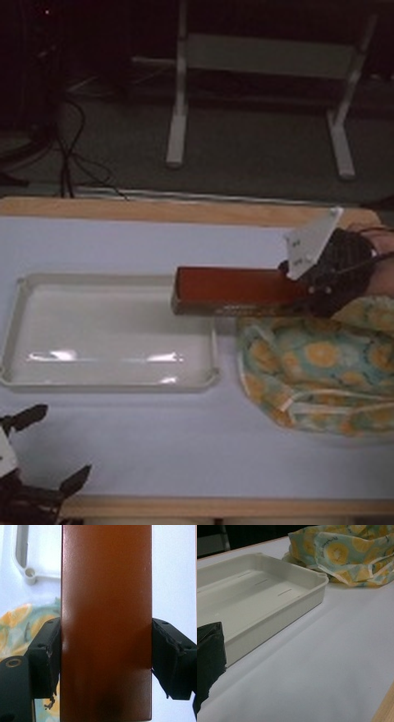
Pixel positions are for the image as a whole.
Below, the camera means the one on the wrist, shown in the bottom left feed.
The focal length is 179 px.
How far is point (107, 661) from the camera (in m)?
0.089
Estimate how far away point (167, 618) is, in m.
0.349
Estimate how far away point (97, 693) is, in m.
0.088
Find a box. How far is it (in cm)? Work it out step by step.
Location: (107, 623)
Edges: (62, 623), (151, 623)
Size in pixels = 151 - 62 = 89 px
Physical size ≈ 4.5 cm
Distance = focal length × physical size / size in pixels = 179 × 4.5 / 89 = 9.1 cm
